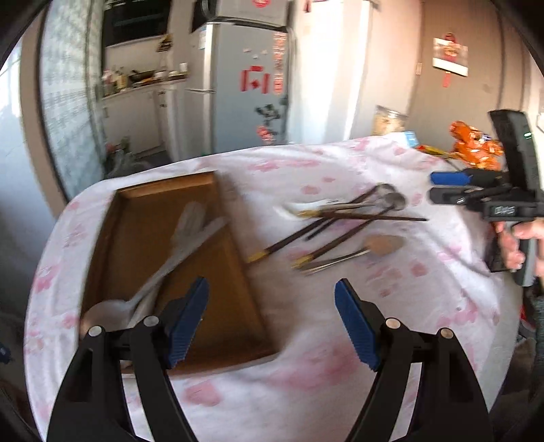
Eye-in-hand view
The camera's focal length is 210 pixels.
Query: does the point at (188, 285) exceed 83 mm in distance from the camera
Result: yes
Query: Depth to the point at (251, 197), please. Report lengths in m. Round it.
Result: 0.31 m
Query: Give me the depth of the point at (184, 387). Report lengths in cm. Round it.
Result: 12 cm
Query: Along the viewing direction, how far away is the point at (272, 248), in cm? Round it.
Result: 24 cm
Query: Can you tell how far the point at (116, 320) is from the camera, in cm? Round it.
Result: 13 cm
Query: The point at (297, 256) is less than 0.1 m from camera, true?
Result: no
